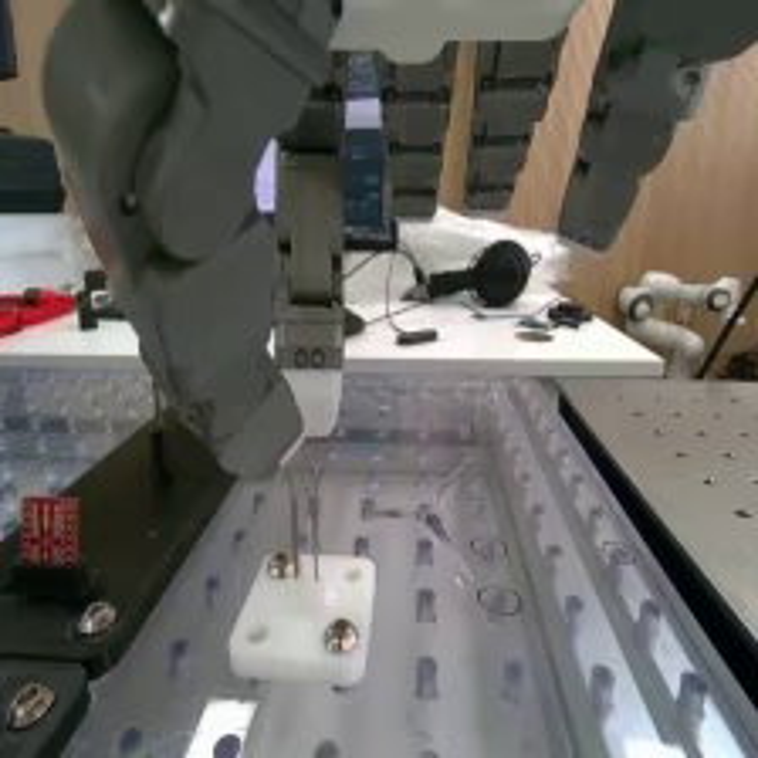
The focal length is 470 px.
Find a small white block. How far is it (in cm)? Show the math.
Position in the image: (306, 620)
Opposite edges: (243, 614), (371, 622)
Size in pixels = √((371 - 243)² + (622 - 614)²) = 128 px
Actual size ≈ 4.0 cm
Distance = focal length · actual size / size in pixels = 470 · 4.0 / 128 = 14.7 cm
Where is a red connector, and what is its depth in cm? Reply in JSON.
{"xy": [52, 529], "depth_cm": 15.3}
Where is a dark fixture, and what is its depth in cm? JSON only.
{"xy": [126, 509], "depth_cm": 19.3}
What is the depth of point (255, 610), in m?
0.143
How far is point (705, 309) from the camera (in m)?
2.571
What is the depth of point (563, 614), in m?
0.152
